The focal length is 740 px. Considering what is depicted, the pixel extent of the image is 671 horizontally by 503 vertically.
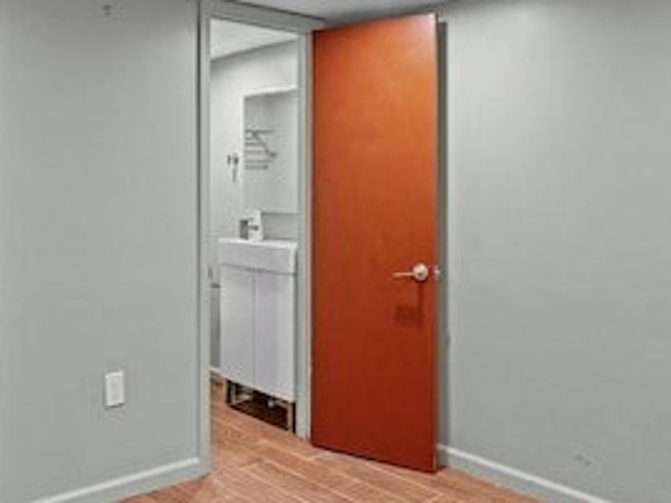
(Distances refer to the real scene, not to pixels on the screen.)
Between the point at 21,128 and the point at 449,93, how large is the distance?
199cm

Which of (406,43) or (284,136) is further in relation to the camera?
(284,136)

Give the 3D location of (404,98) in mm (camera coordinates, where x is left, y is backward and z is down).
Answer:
(-306, -3533, -733)

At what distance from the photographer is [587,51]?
3.14 metres

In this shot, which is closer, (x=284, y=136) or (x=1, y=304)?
(x=1, y=304)

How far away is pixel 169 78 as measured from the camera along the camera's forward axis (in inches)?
125

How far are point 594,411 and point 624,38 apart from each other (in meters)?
1.50

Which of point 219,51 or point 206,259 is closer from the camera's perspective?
point 206,259

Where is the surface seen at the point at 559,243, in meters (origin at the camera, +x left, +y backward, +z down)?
(-0.92, -3.29, -0.05)

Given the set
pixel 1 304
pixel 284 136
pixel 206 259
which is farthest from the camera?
pixel 284 136

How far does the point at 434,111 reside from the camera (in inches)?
137

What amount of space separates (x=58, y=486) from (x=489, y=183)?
7.49 feet

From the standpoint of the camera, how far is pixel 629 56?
9.94 feet

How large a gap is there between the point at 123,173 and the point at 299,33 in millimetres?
1323

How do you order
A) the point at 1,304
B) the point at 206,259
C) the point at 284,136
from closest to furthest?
the point at 1,304
the point at 206,259
the point at 284,136

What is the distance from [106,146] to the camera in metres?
2.97

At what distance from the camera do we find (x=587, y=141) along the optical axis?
3.18 m

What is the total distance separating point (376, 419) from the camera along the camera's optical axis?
12.3 feet

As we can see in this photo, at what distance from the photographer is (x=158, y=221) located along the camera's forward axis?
125 inches

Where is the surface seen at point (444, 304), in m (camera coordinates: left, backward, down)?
(-0.50, -3.70, 0.24)

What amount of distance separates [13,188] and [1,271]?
32 cm

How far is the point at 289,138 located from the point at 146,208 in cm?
152

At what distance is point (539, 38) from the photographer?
10.8ft
